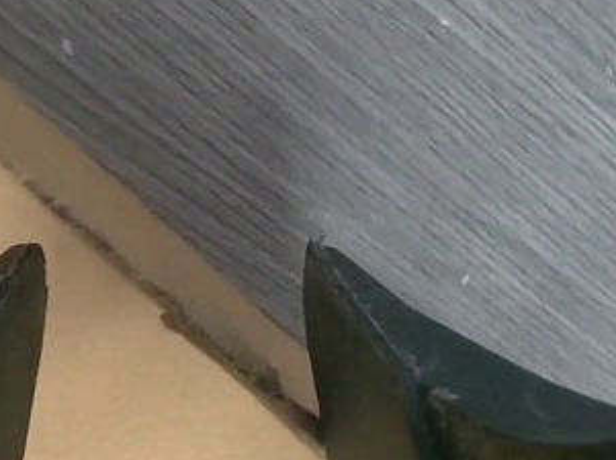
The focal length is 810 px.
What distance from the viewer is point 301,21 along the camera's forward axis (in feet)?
0.544

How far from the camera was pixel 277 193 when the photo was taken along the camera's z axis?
0.582ft

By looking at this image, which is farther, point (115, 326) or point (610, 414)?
point (115, 326)

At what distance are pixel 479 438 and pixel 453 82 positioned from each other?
4.80 inches

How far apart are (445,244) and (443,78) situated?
0.038 meters

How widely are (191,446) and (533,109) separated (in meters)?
0.110

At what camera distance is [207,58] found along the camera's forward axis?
164 mm

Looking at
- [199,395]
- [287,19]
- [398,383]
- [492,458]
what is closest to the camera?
[492,458]

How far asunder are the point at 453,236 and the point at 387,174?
0.022m

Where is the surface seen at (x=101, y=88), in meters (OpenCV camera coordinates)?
(-0.043, -0.029, 0.162)

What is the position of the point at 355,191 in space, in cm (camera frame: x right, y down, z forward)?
(1.0, -0.9, 18.1)

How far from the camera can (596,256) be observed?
7.81 inches

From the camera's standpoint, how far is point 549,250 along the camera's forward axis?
19.5cm

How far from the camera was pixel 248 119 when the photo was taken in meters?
0.171

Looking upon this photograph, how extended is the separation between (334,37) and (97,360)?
3.52 inches

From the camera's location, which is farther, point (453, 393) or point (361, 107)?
point (361, 107)

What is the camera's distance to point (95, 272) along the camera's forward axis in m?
0.175

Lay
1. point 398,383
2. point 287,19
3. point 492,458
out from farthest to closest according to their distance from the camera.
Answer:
1. point 287,19
2. point 398,383
3. point 492,458

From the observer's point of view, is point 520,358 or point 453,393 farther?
point 520,358

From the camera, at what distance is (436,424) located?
0.077 m

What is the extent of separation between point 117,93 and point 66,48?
14 mm

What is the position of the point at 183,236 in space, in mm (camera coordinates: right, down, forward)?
(-28, 1, 177)

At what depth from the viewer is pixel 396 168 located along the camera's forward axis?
0.594 feet
